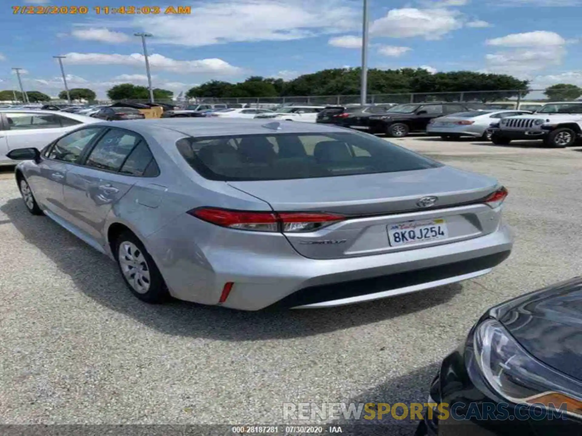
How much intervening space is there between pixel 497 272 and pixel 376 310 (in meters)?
1.41

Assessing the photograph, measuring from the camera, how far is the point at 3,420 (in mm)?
2252

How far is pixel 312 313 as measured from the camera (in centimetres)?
330

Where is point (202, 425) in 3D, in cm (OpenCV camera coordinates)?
(-41, 97, 223)

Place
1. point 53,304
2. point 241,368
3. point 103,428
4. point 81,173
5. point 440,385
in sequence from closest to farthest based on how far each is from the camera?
1. point 440,385
2. point 103,428
3. point 241,368
4. point 53,304
5. point 81,173

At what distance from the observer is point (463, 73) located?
59906 millimetres

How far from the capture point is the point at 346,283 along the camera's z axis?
2.69 metres

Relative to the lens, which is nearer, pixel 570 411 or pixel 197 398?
pixel 570 411

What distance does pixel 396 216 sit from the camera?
274 centimetres

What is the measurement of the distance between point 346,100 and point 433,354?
36.4 meters

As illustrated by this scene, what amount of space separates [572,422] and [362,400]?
1266 mm

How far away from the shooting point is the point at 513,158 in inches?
487

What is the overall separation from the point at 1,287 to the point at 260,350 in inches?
91.2

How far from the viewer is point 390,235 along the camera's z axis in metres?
2.76

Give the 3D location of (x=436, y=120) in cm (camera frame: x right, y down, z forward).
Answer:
(560, -378, 1841)

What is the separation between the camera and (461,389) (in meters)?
1.61

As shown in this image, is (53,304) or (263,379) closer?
(263,379)

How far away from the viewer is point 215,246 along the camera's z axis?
105 inches

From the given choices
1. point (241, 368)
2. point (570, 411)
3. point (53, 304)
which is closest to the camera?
point (570, 411)

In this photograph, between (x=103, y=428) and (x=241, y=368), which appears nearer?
(x=103, y=428)

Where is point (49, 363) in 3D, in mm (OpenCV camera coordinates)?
(-1365, 823, 2701)

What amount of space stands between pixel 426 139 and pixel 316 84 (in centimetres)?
5359

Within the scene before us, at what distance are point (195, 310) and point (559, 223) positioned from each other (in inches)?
183
